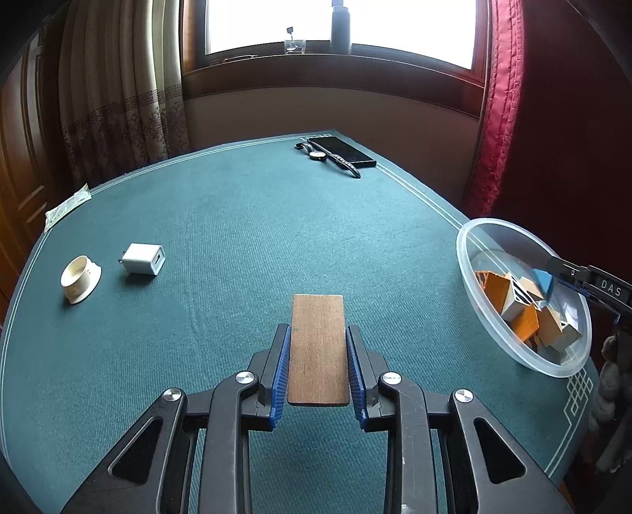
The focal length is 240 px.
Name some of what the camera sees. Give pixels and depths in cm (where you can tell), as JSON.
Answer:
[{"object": "paper slip", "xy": [66, 208]}, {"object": "black phone", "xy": [343, 152], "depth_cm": 43.5}, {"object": "bowl", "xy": [467, 253]}, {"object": "wristwatch", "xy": [318, 155], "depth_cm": 41.9}, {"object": "red curtain", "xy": [502, 118]}, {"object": "flat brown wooden plank", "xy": [318, 348], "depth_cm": 11.1}]

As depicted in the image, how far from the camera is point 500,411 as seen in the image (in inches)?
5.11

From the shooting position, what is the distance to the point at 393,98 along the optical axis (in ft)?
1.880

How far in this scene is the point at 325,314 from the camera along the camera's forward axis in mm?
123

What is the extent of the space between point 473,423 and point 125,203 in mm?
489

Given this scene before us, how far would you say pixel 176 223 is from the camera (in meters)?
0.277

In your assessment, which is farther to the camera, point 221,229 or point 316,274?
point 221,229

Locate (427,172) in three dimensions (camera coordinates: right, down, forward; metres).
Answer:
(0.371, -0.317, 0.707)

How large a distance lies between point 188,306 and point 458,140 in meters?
0.828

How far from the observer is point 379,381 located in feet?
0.255

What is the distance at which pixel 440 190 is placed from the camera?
73.5 cm

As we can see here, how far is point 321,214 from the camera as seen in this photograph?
11.68 inches

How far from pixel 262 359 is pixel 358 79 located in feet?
2.512

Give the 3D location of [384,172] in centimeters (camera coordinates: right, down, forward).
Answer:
(12.4, -17.3, 40.4)

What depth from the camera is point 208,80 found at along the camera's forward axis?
0.597 m

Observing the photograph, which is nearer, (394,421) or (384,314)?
(394,421)

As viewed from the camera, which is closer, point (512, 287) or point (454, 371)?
point (454, 371)
